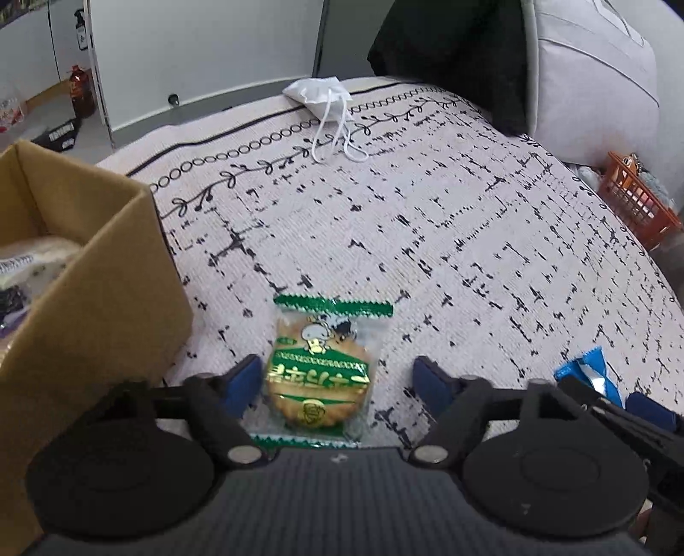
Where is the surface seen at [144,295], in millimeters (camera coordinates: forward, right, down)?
(102, -72, 4)

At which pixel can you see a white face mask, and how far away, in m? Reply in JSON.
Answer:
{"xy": [319, 94], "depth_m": 0.251}

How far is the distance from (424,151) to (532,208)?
11.1 centimetres

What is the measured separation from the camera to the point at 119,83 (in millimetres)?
726

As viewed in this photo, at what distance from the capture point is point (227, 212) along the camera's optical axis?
19.9 cm

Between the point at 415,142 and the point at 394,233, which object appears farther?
the point at 415,142

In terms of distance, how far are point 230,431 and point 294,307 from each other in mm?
93

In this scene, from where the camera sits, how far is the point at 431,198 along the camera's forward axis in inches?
8.97

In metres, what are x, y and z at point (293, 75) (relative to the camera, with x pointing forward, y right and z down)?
(1.179, -0.197, -0.928)

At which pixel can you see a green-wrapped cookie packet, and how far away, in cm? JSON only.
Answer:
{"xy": [323, 370], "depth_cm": 13.0}

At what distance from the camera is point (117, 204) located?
0.09 meters

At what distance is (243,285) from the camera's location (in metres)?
0.17

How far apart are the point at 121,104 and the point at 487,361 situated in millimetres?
1263

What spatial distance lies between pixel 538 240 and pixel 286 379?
0.720 ft

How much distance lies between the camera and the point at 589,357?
0.16 m

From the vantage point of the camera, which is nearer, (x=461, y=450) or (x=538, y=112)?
(x=461, y=450)

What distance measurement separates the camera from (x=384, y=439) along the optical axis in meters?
0.14

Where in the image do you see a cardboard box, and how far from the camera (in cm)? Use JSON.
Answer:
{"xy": [98, 282], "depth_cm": 7.8}

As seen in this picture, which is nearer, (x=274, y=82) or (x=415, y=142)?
(x=415, y=142)

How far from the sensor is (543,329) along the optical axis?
0.580ft
